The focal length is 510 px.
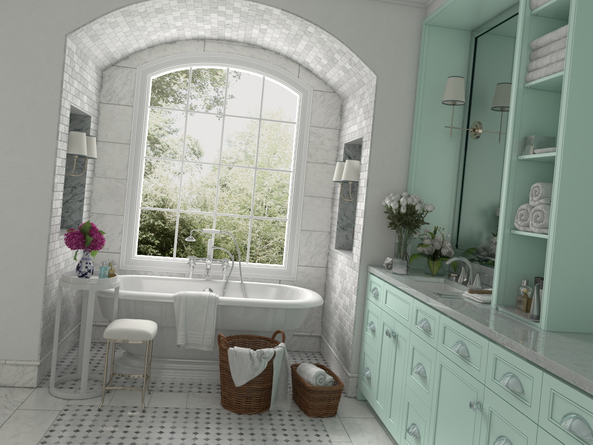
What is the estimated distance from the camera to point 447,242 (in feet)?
13.5

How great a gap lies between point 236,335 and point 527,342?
2.59 m

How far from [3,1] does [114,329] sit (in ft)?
8.58

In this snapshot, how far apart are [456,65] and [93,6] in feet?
9.83

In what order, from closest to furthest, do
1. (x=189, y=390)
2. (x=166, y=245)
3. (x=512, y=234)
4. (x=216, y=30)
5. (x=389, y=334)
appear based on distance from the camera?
(x=512, y=234) → (x=389, y=334) → (x=189, y=390) → (x=216, y=30) → (x=166, y=245)

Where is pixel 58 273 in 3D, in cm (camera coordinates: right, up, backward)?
(-199, -60, -428)

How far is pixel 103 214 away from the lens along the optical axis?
5.20 m

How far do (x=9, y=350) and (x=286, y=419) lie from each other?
86.7 inches

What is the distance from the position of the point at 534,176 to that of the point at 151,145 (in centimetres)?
848

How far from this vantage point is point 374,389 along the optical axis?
3917 mm

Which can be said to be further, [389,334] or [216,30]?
[216,30]

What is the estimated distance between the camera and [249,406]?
12.7ft

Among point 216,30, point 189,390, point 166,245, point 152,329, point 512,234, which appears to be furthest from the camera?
point 166,245

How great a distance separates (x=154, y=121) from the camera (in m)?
10.2

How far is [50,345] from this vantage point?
13.9ft

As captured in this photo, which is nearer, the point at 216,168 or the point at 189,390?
the point at 189,390

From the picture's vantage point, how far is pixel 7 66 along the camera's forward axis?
12.8 ft

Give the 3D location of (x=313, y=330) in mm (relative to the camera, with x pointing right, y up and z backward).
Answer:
(179, -1402, -5553)

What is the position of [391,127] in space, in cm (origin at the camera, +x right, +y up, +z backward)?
(81, 63, -437)

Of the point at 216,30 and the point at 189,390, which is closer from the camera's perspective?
the point at 189,390

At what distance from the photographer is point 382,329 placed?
3.87m

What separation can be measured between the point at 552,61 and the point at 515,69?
25cm

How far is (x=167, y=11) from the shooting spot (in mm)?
4368
